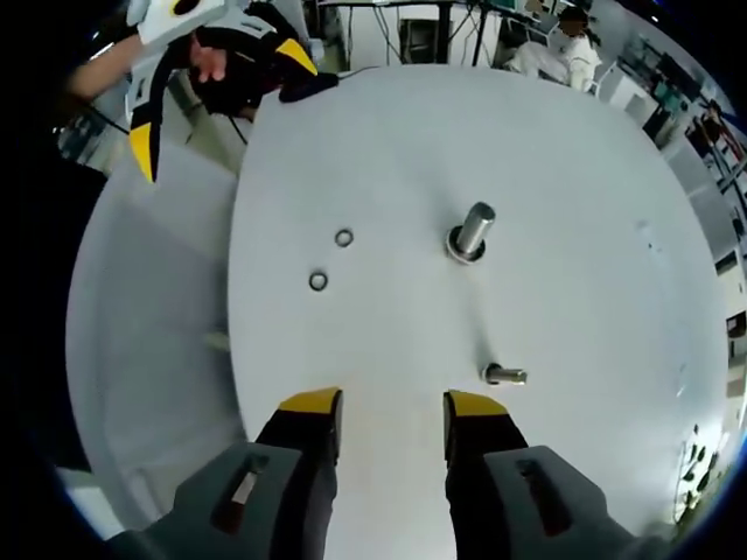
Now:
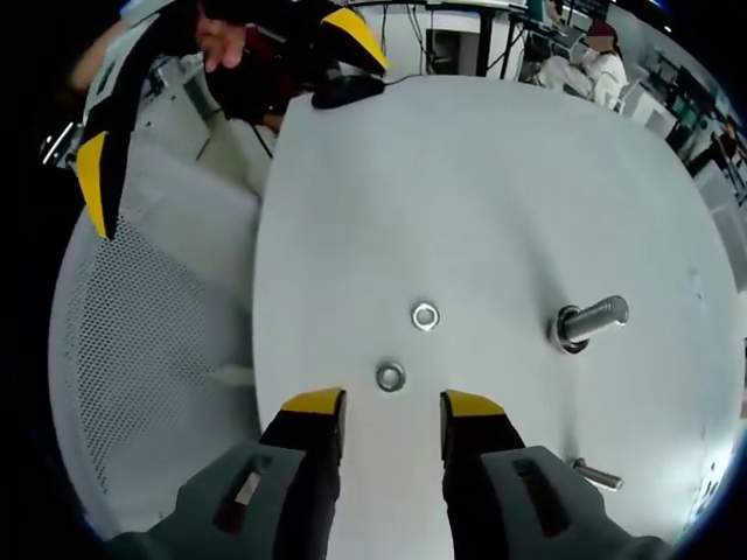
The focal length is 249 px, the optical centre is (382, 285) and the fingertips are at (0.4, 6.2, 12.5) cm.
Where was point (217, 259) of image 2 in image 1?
[201, 229]
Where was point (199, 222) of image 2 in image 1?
[191, 193]
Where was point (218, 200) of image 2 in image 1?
[206, 177]
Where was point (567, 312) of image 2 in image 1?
[459, 229]
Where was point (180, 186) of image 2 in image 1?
[179, 166]
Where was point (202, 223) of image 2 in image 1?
[193, 194]
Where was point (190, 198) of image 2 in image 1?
[186, 175]
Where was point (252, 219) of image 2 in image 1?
[230, 192]
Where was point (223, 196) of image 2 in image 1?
[208, 172]
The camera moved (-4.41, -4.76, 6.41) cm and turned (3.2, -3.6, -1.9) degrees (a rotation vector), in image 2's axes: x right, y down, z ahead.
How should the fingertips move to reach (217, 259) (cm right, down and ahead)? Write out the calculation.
Same point in image 1: (201, 229)
Lens distortion: too large to triangulate
Depth by eye ≈ 18.5 cm
Right of the camera ≈ -14.6 cm
Down from the camera ≈ -2.3 cm
Offset = (right, down, depth) - fingertips = (-14.6, -2.3, 18.5) - (0.4, 6.2, 12.5) = (-15.0, -8.5, 6.0) cm
Between the fingers? no
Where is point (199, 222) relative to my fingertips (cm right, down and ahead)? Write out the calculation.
Same point in image 1: (191, 193)
Lens distortion: too large to triangulate
Depth by eye ≈ 16.8 cm
Right of the camera ≈ -15.9 cm
Down from the camera ≈ -5.5 cm
Offset = (right, down, depth) - fingertips = (-15.9, -5.5, 16.8) - (0.4, 6.2, 12.5) = (-16.3, -11.7, 4.3) cm
Between the fingers? no
